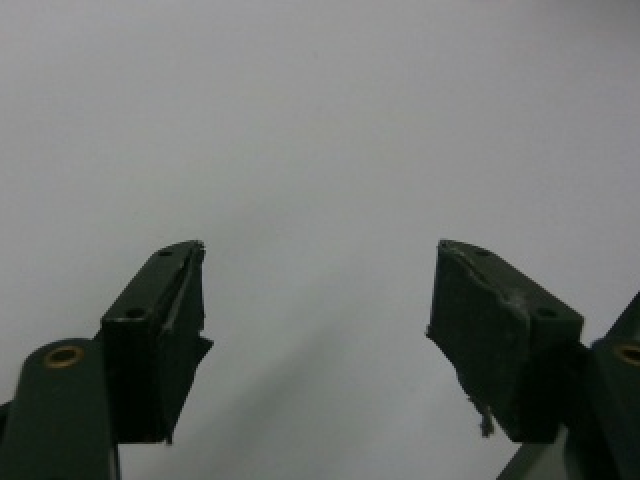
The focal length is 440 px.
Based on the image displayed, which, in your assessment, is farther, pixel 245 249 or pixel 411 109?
pixel 411 109

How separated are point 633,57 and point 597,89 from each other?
51 mm

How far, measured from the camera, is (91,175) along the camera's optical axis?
194 millimetres

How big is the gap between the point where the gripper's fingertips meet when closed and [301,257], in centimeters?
7.4

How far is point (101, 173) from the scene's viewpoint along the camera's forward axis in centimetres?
19.5

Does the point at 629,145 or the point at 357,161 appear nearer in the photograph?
the point at 357,161

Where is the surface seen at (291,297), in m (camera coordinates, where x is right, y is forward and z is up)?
(-0.012, 0.177, -0.023)

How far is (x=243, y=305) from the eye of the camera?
0.562ft

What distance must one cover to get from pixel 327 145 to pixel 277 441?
14.2 cm

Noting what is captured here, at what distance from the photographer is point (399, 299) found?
0.603 feet

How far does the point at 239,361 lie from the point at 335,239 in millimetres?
68

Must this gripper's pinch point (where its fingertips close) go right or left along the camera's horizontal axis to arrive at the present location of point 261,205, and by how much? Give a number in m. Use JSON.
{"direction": "left", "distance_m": 0.027}

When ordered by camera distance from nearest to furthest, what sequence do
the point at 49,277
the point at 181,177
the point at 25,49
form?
1. the point at 49,277
2. the point at 181,177
3. the point at 25,49

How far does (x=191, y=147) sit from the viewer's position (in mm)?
211

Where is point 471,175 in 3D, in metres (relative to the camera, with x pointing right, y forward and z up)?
(0.076, 0.227, 0.033)

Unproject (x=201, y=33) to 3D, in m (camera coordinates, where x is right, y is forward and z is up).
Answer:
(-0.073, 0.259, 0.127)

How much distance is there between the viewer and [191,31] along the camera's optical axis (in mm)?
260

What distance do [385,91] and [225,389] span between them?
18.6cm

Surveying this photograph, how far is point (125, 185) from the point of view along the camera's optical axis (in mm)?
193

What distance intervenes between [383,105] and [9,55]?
0.694 feet

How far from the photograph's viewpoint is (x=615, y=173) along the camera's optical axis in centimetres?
24.1

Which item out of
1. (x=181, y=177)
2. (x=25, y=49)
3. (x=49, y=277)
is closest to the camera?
(x=49, y=277)

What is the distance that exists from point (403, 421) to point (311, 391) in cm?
3.4

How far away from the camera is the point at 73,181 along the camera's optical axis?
0.190 m

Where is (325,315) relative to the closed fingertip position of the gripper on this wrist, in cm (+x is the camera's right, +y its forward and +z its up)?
(0.2, 6.1, -2.2)

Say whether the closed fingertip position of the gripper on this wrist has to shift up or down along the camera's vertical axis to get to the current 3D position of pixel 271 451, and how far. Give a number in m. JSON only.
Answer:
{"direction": "down", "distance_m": 0.064}

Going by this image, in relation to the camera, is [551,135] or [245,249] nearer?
[245,249]
